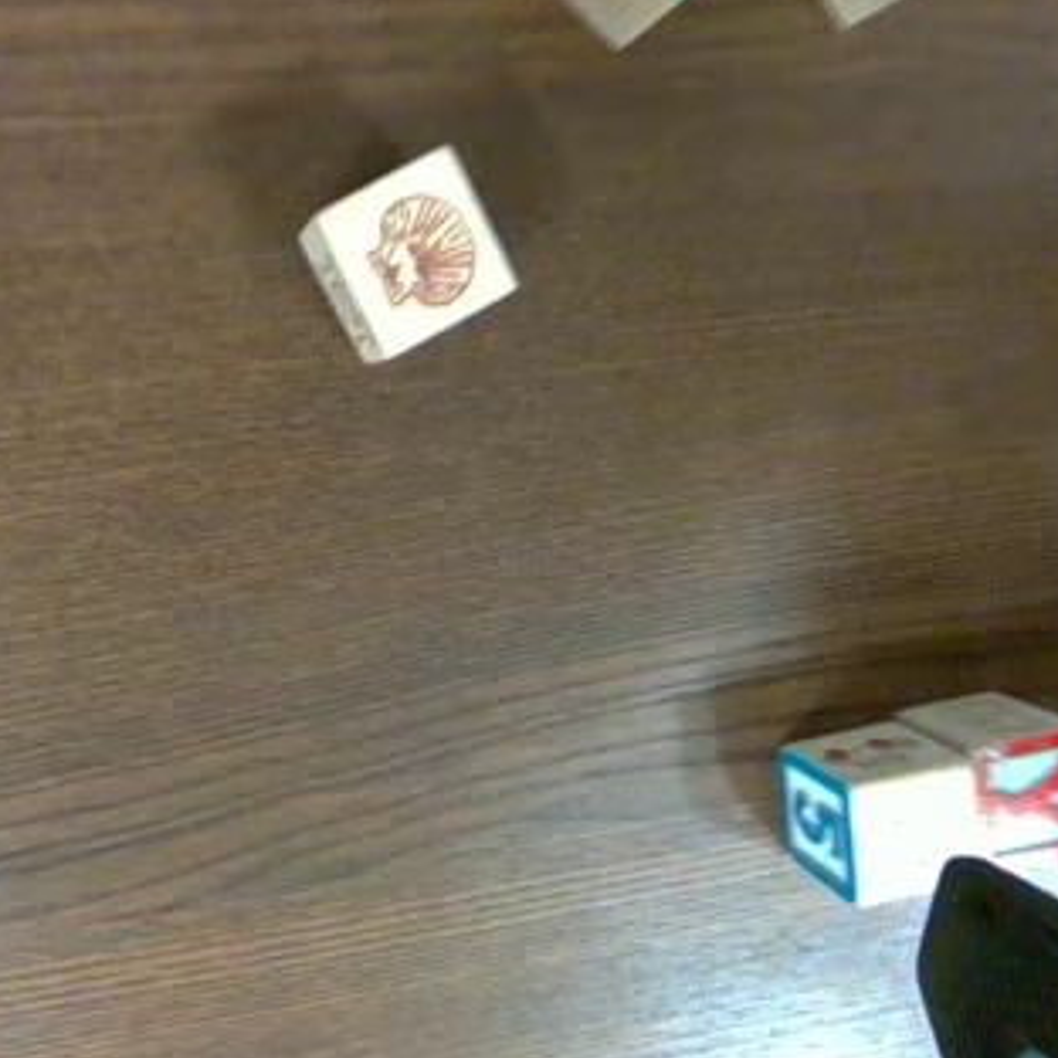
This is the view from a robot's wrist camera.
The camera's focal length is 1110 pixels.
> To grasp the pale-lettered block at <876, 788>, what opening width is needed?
roughly 4.4 centimeters
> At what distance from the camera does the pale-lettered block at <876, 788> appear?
roughly 23.8 centimeters
